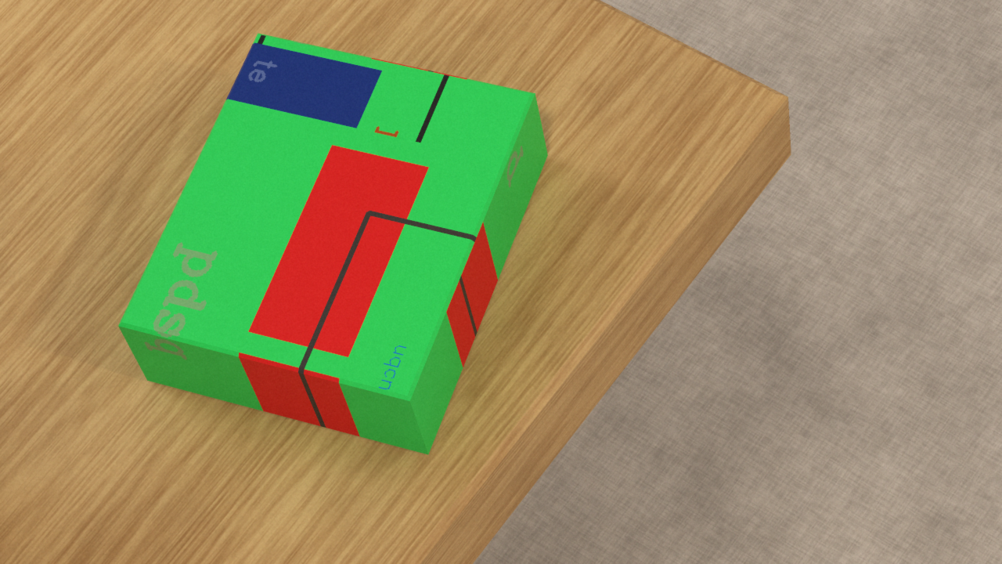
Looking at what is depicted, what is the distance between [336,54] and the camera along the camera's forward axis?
595 mm

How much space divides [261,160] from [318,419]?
63 millimetres

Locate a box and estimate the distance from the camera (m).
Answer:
[338,241], 0.567 m

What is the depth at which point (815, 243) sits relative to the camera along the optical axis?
1654 millimetres

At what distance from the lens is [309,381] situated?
0.554 m

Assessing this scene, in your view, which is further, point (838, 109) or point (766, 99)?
point (838, 109)

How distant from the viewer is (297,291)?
1.844 feet

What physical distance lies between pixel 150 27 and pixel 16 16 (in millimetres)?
38

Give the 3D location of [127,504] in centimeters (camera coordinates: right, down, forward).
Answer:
(-8.7, 5.2, 57.2)

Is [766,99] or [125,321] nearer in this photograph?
[125,321]

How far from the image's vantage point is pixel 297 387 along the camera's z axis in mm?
559

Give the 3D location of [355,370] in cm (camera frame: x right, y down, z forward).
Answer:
(-3.3, 2.0, 54.9)

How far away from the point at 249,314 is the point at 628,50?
126mm

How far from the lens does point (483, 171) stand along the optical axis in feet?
1.877

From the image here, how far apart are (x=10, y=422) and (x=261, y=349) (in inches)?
2.88

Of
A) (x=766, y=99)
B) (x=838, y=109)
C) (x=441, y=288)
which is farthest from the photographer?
(x=838, y=109)

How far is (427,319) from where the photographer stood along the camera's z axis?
553 mm

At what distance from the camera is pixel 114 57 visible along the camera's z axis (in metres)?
0.639
